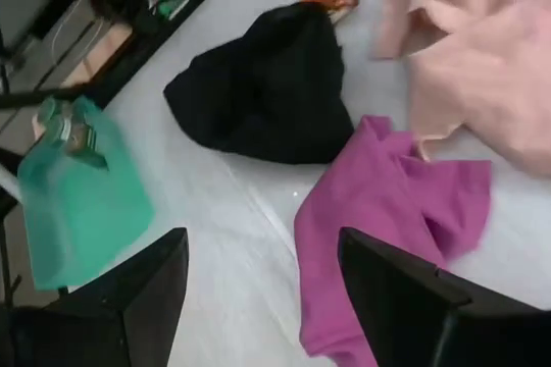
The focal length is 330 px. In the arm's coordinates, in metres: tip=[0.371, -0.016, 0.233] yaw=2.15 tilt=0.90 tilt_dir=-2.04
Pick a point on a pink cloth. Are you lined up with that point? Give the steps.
Pink cloth: pixel (416, 202)
Spot straight below the gripper: (387, 292)
Error right in the picture ≈ 0.039 m
Error up in the picture ≈ 0.069 m
Picture right, in the arm's axes = (cos(yaw), sin(yaw)) = (cos(2.15), sin(2.15)) = (-0.547, 0.837)
Picture up, in the arm's axes = (-sin(yaw), cos(yaw)) = (-0.837, -0.547)
Move = error right × picture right + error up × picture up = 0.039 × (-0.547, 0.837) + 0.069 × (-0.837, -0.547) = (-0.079, -0.005) m
New position = tip + move = (0.371, -0.016) + (-0.079, -0.005) = (0.292, -0.021) m
Distance to move = √((-0.079)² + (-0.005)²) = 0.079 m
Lined up (within 0.02 m)? 0.079 ≥ 0.02, so no
